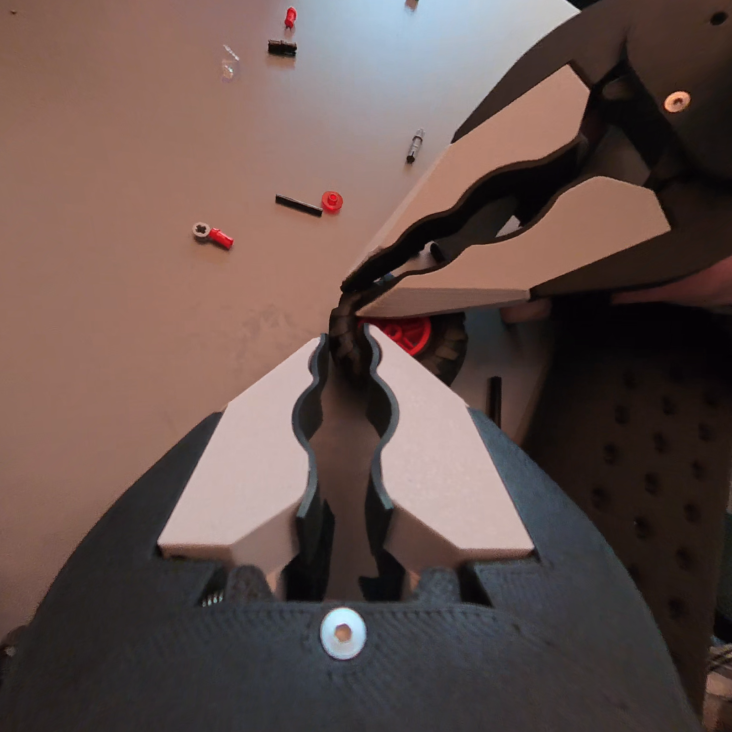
> how far away is the spot at pixel 45,571 from the camera in this shot
Answer in a sentence.
It's about 11.2 centimeters away.
> In terms of distance from the camera, does the spot at pixel 398,230 exceed the spot at pixel 506,539? Return a boolean.
True
> Which of these two is further from the camera: the spot at pixel 222,53, the spot at pixel 159,518? Tell me briefly.
the spot at pixel 222,53
> Work out how far the spot at pixel 210,382 is from the spot at pixel 73,392. Answer in a sentence.
They're about 4.9 centimeters apart.
> the depth at the spot at pixel 73,392? Answer in a sentence.
I'd estimate 13.1 centimeters.
> Camera distance of the spot at pixel 210,382? Tell me briefly.
About 14.7 centimeters.
